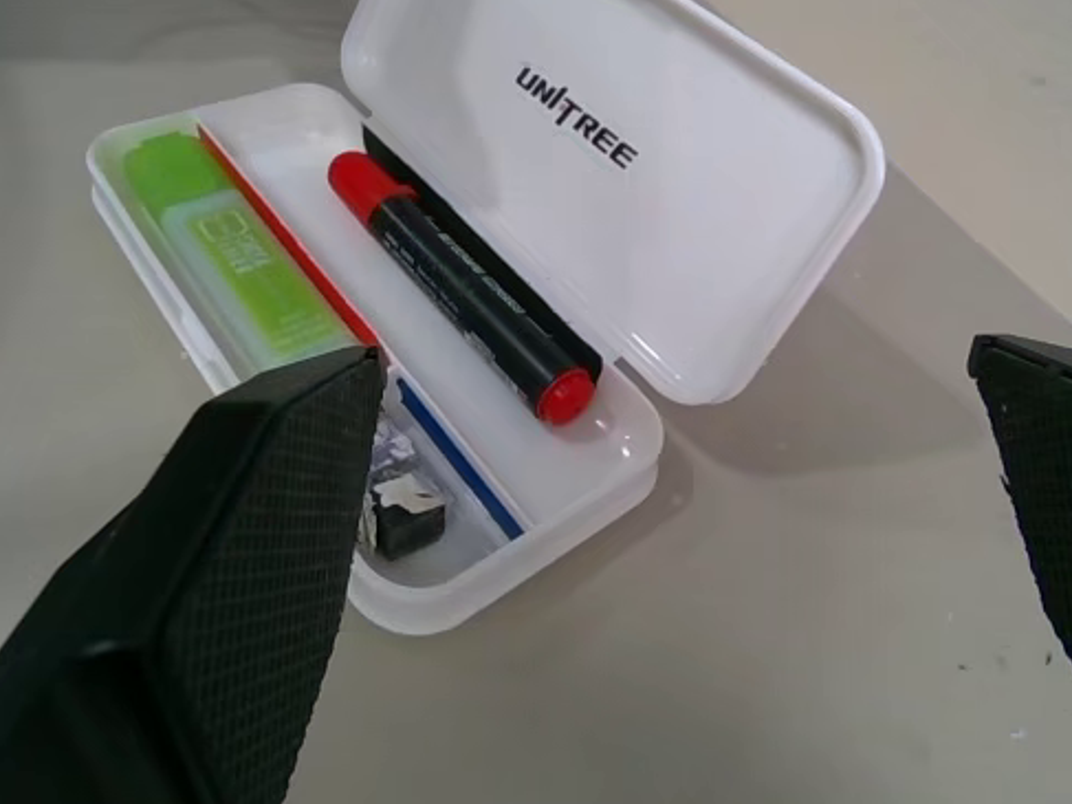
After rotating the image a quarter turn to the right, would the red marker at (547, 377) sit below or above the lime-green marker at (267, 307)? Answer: below
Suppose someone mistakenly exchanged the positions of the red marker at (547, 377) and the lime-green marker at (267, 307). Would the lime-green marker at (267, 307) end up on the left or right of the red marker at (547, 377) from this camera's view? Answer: right
